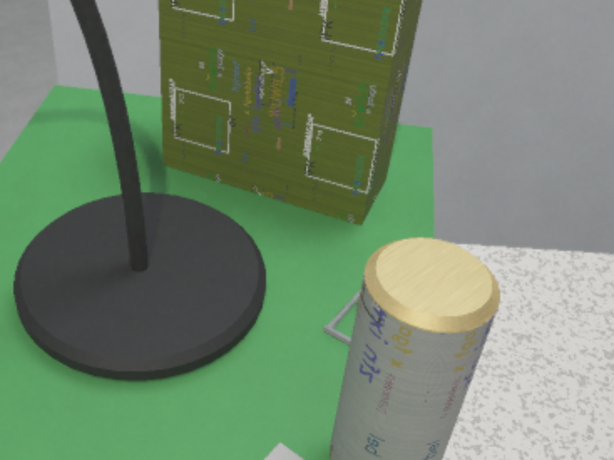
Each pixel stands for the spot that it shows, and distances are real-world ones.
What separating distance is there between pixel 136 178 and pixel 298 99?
0.134 m

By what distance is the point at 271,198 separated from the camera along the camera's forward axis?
0.567 meters

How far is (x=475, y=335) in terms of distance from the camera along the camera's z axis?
31.6 centimetres

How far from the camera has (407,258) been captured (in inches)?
13.03

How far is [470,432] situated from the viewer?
0.435 meters

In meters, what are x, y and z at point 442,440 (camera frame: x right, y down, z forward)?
(0.059, 0.094, 0.364)

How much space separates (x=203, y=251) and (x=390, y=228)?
0.456 feet

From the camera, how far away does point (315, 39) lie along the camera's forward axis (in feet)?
1.566

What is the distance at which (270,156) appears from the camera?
1.785 ft

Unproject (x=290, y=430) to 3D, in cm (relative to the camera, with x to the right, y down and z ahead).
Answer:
(-1.0, 10.7, 41.9)

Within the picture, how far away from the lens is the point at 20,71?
2268mm

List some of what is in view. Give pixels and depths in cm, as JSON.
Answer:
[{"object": "can", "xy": [409, 367], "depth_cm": 32.3}]

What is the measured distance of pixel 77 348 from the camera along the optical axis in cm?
42.0
